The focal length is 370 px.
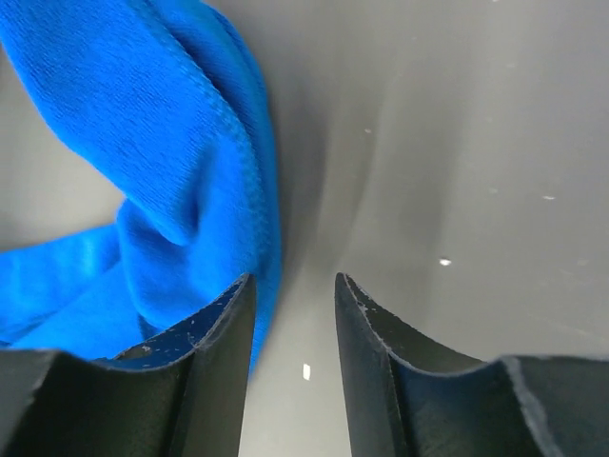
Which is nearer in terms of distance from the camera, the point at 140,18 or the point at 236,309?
the point at 236,309

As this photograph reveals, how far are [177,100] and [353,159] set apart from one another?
0.254ft

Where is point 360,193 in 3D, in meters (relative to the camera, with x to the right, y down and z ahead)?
(0.025, -0.017, 0.167)

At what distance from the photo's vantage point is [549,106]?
0.134m

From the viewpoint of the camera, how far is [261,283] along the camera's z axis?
0.173 metres

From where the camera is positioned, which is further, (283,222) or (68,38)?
(283,222)

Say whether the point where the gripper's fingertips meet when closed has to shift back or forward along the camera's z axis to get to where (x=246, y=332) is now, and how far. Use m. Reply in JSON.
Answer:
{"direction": "back", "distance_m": 0.032}

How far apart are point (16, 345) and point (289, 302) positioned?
0.220m

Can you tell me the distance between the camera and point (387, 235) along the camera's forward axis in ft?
0.538

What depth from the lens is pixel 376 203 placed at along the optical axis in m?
0.165

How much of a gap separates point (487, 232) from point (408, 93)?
65 mm

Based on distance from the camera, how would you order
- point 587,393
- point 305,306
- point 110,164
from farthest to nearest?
1. point 305,306
2. point 110,164
3. point 587,393

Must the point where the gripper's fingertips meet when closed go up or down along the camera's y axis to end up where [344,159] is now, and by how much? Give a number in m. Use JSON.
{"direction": "up", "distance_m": 0.053}

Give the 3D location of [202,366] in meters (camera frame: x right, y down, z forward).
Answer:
(-0.018, 0.024, 0.067)

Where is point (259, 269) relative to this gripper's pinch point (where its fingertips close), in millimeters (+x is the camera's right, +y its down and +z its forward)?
(-17, -3, 19)

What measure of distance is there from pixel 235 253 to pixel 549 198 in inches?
4.93

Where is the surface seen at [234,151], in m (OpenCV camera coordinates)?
(-0.028, -0.032, 0.149)

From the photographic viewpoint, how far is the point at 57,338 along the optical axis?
24.8 centimetres

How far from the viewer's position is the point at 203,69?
15.2 centimetres

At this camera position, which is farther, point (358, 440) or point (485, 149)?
point (485, 149)

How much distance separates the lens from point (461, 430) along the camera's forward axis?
0.141 ft

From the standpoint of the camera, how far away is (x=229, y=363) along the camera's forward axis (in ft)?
0.294

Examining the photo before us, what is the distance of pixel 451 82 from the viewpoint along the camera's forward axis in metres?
0.147

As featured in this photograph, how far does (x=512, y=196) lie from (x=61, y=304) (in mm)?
284

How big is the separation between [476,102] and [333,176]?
65mm

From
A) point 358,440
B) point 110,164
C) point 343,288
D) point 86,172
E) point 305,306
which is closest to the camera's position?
point 358,440

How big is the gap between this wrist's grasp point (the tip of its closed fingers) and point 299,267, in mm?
36
